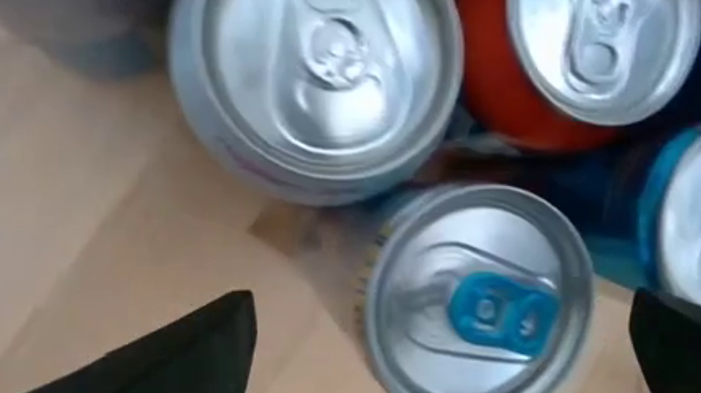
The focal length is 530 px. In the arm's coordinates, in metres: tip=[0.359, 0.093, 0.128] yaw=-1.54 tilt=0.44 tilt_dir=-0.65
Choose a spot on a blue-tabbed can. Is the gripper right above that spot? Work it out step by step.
Blue-tabbed can: at (480, 308)
Where the gripper would land: (444, 325)
Gap right in the picture ≈ 0.008 m
Gap up in the picture ≈ 0.003 m
Picture right, in the arm's axes = (cos(yaw), sin(yaw)) = (cos(-1.54), sin(-1.54)) = (0.031, -1.000)
Picture up, in the arm's axes = (-sin(yaw), cos(yaw)) = (1.000, 0.031)
Move = gap right × picture right + gap up × picture up = 0.008 × (0.031, -1.000) + 0.003 × (1.000, 0.031) = (0.003, -0.008) m
New position = tip + move = (0.359, 0.093) + (0.003, -0.008) = (0.362, 0.085) m
Length of the move = √(0.003² + (-0.008)²) = 0.009 m
Lined up (within 0.02 m)? 0.009 < 0.02, so yes
